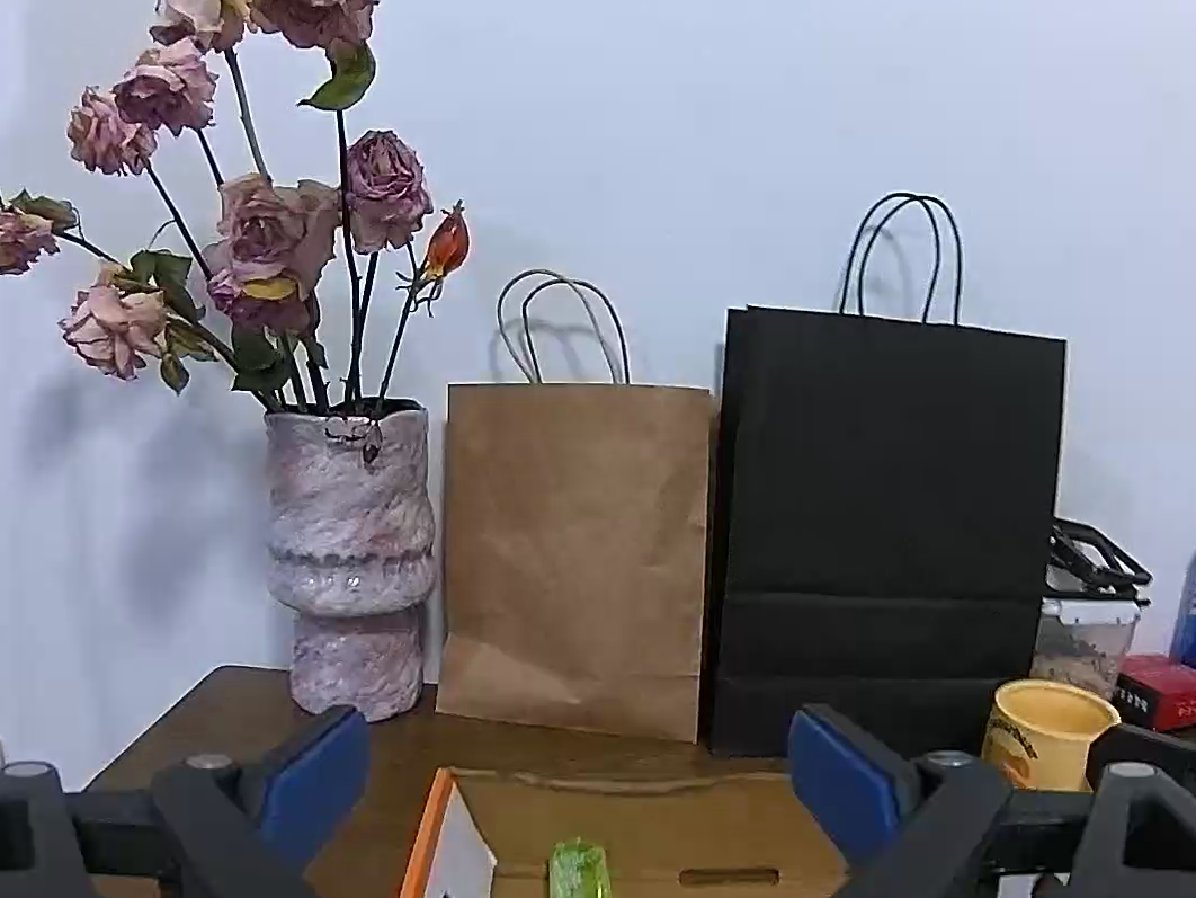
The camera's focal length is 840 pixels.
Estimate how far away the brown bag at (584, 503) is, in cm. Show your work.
True size ≈ 20.7 cm
Edge pixels: (445, 497), (707, 509)
Size in the image = √((707 − 445)² + (509 − 497)²) = 262 px
Distance from the camera = focal length × true size ÷ size in the image = 840 × 20.7 ÷ 262 = 66.4 cm
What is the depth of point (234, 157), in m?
0.645
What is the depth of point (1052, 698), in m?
0.541
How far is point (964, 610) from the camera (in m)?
0.582
